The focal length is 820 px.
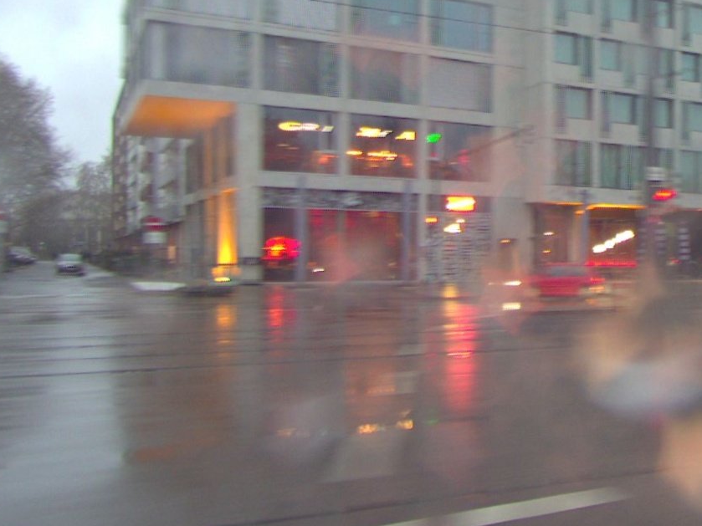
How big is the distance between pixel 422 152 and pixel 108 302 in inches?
655

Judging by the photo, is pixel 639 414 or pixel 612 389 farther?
pixel 639 414

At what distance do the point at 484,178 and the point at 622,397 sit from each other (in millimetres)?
30423

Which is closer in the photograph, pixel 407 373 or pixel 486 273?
pixel 407 373

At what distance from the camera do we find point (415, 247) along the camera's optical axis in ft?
141

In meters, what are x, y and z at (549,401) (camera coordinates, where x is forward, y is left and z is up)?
(14.62, -3.60, -2.43)

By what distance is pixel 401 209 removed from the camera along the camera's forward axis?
3910 cm

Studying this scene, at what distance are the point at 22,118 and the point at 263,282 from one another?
1066cm

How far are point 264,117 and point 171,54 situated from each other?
662 cm

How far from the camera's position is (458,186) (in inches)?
1708

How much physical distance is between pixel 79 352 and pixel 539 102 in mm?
24477

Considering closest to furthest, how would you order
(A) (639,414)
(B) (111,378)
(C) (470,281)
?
1. (A) (639,414)
2. (B) (111,378)
3. (C) (470,281)

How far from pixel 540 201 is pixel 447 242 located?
20.2 feet

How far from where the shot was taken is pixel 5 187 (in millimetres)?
33849

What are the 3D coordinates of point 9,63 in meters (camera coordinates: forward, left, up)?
(33.35, 12.23, 7.05)

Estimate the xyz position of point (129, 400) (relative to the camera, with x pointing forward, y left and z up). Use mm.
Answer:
(34974, 8441, -5222)

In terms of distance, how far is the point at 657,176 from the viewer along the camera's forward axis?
20.1 m

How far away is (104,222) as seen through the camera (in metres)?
35.1

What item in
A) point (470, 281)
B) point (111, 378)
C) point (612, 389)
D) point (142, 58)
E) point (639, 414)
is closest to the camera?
point (612, 389)

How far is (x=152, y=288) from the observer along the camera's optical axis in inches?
1388

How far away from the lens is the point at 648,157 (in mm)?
20191

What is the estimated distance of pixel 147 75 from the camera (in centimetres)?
3867

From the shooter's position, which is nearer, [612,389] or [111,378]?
[612,389]
